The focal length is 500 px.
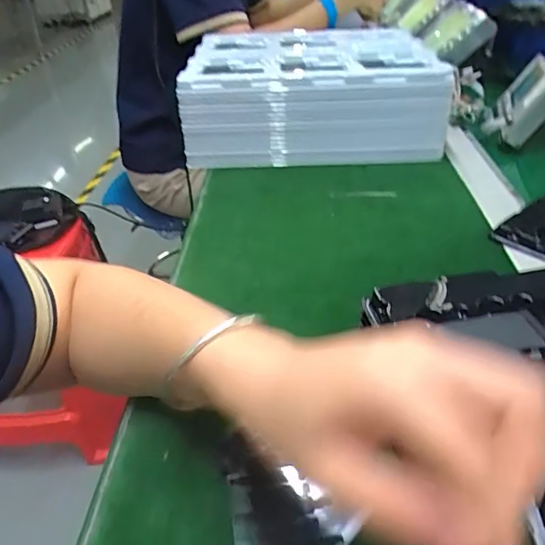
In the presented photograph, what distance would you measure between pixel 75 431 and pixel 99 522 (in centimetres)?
91.1

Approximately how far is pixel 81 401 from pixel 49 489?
20.4cm

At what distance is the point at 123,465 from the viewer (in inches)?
11.32

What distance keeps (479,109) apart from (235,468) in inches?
26.06

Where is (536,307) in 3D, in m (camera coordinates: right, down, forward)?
(0.156, 0.021, 0.295)

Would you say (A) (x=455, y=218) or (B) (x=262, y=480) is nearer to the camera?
(B) (x=262, y=480)

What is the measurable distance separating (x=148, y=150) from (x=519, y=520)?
3.905ft

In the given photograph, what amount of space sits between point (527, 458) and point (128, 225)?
1158 millimetres

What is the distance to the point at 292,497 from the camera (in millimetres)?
269

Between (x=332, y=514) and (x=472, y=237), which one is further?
(x=472, y=237)

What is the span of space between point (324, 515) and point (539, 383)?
0.15 meters

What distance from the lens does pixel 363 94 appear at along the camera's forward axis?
0.59 meters

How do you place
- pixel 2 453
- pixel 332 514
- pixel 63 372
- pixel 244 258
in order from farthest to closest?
pixel 2 453 → pixel 244 258 → pixel 63 372 → pixel 332 514

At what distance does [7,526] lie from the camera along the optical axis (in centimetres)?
103.5

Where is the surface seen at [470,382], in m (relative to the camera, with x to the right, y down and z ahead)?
(0.065, 0.036, 0.162)

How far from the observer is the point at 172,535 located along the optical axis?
0.26 metres

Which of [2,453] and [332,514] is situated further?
[2,453]

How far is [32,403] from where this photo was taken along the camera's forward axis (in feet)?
3.44

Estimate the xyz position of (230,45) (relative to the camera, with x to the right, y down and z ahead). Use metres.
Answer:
(-0.066, -0.358, 0.786)

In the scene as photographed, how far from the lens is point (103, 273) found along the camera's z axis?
33.7 centimetres

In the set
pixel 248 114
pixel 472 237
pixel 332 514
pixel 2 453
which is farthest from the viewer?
pixel 2 453

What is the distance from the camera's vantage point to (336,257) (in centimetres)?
49.1

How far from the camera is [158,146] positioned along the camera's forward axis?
46.48 inches
